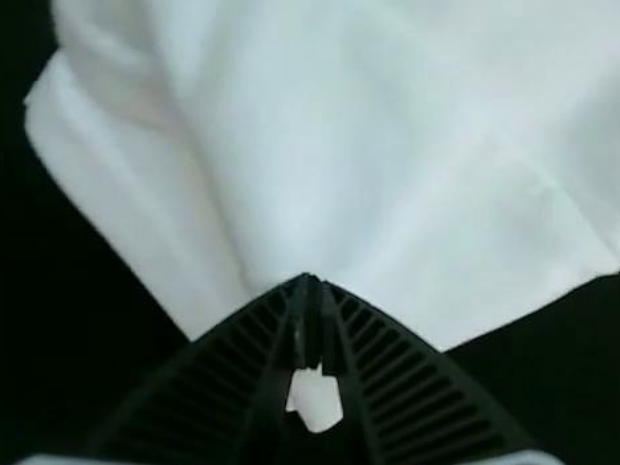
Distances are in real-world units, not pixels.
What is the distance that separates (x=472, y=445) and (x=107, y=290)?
0.118m

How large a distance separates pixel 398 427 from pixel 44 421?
145mm

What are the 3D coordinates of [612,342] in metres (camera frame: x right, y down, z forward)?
(0.085, 0.031, 0.167)

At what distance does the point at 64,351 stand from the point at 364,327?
4.35 inches

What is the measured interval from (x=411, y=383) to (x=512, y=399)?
0.094 metres

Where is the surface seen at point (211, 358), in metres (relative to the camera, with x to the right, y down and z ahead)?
(-0.017, 0.021, 0.104)

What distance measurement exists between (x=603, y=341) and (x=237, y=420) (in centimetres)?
11.9

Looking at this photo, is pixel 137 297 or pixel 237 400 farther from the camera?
pixel 137 297

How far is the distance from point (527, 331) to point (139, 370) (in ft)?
0.372

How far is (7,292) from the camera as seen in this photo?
0.175 meters

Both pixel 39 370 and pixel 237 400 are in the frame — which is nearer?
pixel 237 400

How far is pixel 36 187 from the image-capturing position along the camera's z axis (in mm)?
161

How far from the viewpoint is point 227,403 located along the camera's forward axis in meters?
0.095

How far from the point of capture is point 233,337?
0.361ft

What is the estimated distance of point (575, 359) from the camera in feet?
0.561

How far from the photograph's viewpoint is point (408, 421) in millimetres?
92

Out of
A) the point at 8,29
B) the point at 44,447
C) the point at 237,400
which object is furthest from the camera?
the point at 44,447

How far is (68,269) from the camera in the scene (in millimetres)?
171

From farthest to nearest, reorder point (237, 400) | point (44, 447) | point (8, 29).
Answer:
point (44, 447), point (8, 29), point (237, 400)

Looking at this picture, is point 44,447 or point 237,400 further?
point 44,447

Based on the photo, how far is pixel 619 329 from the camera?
0.166m

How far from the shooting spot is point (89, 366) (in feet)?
0.607

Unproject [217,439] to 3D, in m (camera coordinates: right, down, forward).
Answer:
(-0.013, 0.030, 0.090)
